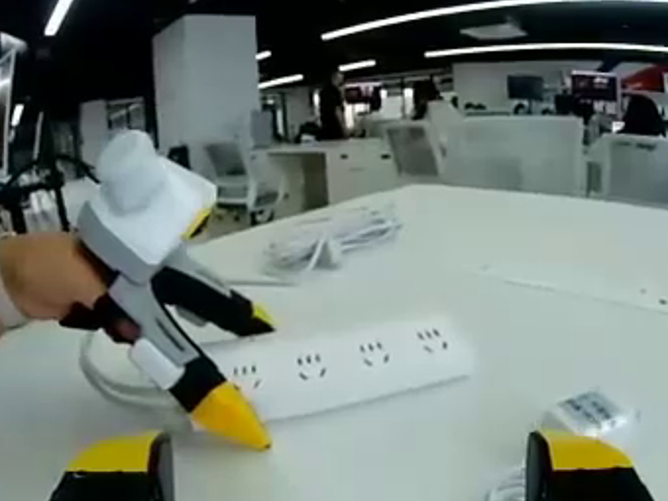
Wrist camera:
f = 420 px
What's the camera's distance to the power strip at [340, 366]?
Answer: 274 mm
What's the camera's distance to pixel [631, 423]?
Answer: 168 mm
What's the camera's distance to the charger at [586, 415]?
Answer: 175 mm
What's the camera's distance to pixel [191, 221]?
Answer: 243 mm
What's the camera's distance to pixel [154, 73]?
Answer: 4684 mm
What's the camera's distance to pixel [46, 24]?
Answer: 3333 mm
